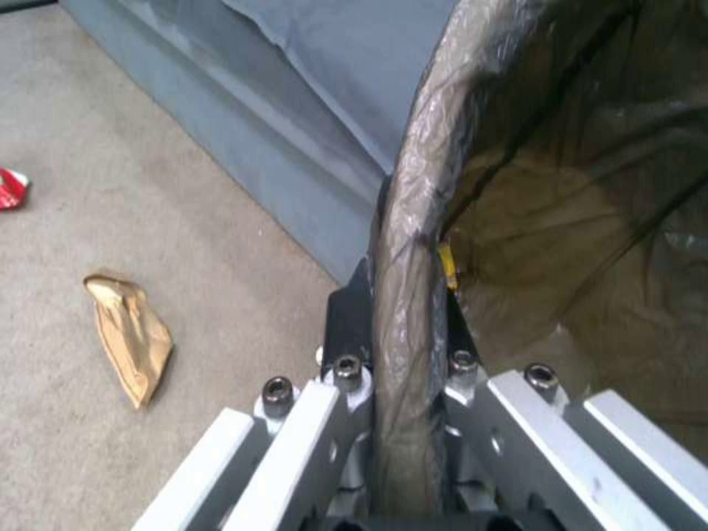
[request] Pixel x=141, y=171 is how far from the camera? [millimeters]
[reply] The z-distance from the camera to pixel x=141, y=171 is 723mm.
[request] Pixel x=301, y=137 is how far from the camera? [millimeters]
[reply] The z-distance from the camera to pixel x=301, y=137 is 483mm.
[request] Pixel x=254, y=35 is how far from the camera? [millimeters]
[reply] The z-distance from the camera to pixel x=254, y=35 is 467mm.
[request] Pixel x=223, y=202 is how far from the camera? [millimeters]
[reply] The z-distance from the camera to pixel x=223, y=202 is 706mm.
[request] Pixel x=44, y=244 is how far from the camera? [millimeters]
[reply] The z-distance from the camera to pixel x=44, y=244 is 591mm.
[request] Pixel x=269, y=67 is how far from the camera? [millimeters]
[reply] The z-distance from the camera to pixel x=269, y=67 is 471mm.
